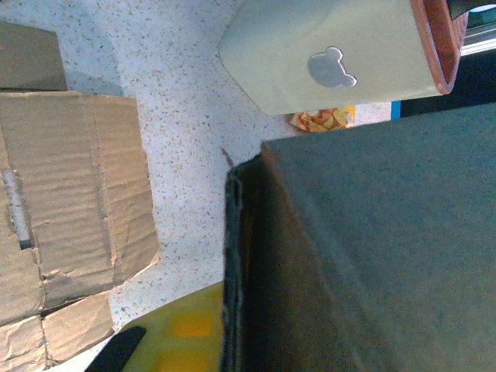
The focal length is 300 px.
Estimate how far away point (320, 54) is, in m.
0.27
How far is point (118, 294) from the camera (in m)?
0.27
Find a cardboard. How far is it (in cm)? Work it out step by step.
Location: (29, 54)
Edge pixels: (33, 27), (33, 89)
Apparent span = 89 - 27 = 62 px
Physical span: about 4.4 cm
Depth = focal length * physical span / apparent span = 300 * 4.4 / 62 = 21.3 cm
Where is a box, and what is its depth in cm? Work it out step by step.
Location: (71, 143)
Edge pixels: (79, 93), (79, 351)
Apparent span = 351 - 93 = 258 px
Physical span: about 20.9 cm
Depth = focal length * physical span / apparent span = 300 * 20.9 / 258 = 24.3 cm
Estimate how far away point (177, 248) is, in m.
0.31
